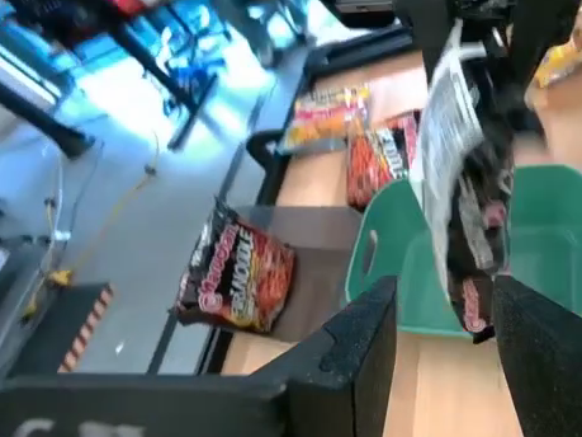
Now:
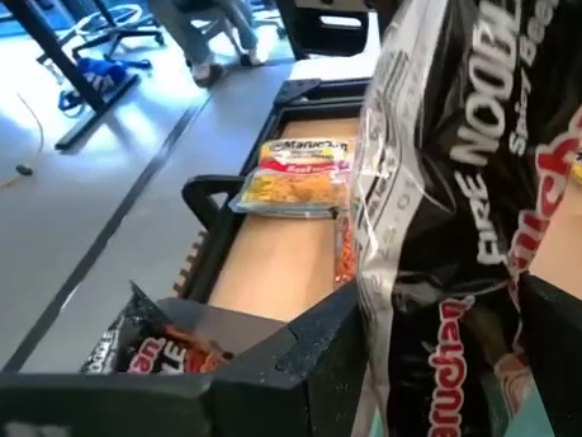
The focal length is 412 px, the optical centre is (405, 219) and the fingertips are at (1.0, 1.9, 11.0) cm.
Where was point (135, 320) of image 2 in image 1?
[220, 216]
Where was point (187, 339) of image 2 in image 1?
[254, 229]
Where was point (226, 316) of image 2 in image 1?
[283, 213]
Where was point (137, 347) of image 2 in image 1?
[222, 229]
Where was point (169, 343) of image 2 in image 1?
[241, 229]
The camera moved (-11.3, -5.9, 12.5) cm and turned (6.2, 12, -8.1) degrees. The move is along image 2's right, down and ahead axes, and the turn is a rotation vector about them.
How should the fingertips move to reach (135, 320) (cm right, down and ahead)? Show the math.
In image 1: (220, 216)
Lens distortion: small
Corrected for the turn = (220, 216) rotated by (-6.2, -12, 8.1) degrees = (103, 227)
Parallax in y = 227 - 320 = -93 px
Pixels from centre = 227 - 219 = 8 px
Depth = (focal length × move down - pixels from centre × move ahead) / parallax = (412 × (-5.9) - 8 × 12.5) / (-93) = (-2430.8 - 100) / (-93) = -2530.8 / (-93) = 27.2 cm
Right of the camera ≈ -18.1 cm
Down from the camera ≈ 6.8 cm
From the fingertips = (right, down, depth) - fingertips = (-18.1, 6.8, 27.2) - (1.0, 1.9, 11.0) = (-19.1, 4.9, 16.2) cm
Would the fingertips close on that exact spot? no
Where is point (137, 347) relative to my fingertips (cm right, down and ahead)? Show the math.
In image 1: (222, 229)
Lens distortion: small
Corrected for the turn = (222, 229) rotated by (-6.2, -12, 8.1) degrees = (102, 242)
Parallax in y = 242 - 347 = -105 px
Pixels from centre = 242 - 219 = 23 px
Depth = (focal length × move down - pixels from centre × move ahead) / parallax = (412 × (-5.9) - 23 × 12.5) / (-105) = (-2430.8 - 287.5) / (-105) = -2718.3 / (-105) = 25.9 cm
Right of the camera ≈ -17.1 cm
Down from the camera ≈ 8.2 cm
From the fingertips = (right, down, depth) - fingertips = (-17.1, 8.2, 25.9) - (1.0, 1.9, 11.0) = (-18.1, 6.3, 14.9) cm
Would the fingertips close on that exact spot? no
